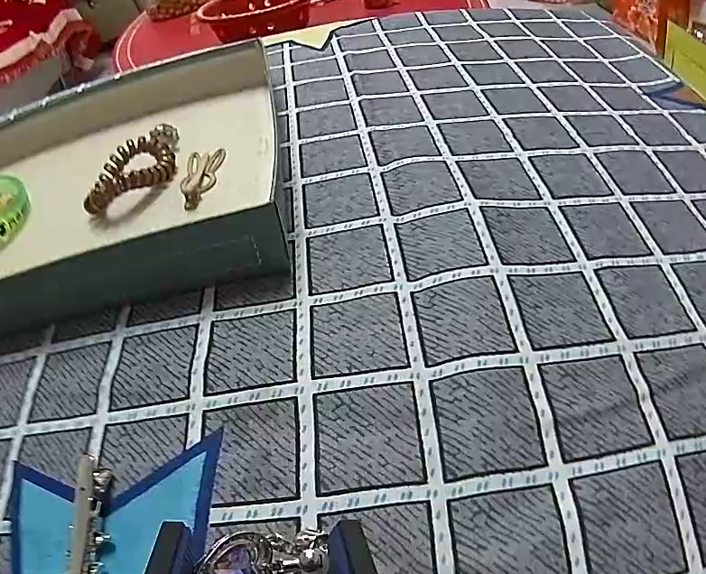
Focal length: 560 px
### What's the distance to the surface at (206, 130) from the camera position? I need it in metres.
0.335 m

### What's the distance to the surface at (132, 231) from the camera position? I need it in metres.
0.265 m

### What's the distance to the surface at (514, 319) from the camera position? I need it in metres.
0.199 m

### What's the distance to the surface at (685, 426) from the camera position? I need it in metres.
0.161 m

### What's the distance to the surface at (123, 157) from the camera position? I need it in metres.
0.291 m

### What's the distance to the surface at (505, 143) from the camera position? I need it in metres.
0.286 m

